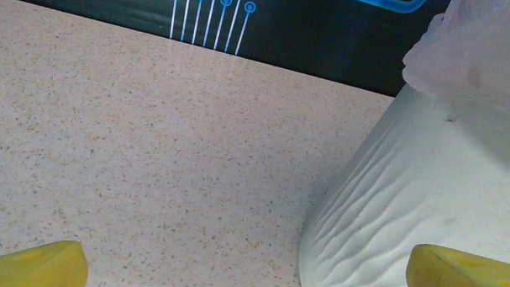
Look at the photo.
Which way is the overhanging liner seen at (477, 31), left or right of the gripper jaws?
A. left B. right
Answer: B.
vertical distance from gripper axis to the overhanging liner seen at (477, 31) (tool frame)?
A. down by 5.1 centimetres B. up by 5.1 centimetres
Answer: B.
Distance the end effector must still advance to come level with the overhanging liner seen at (477, 31)?
A. 5.7 centimetres B. 8.1 centimetres
Answer: B.
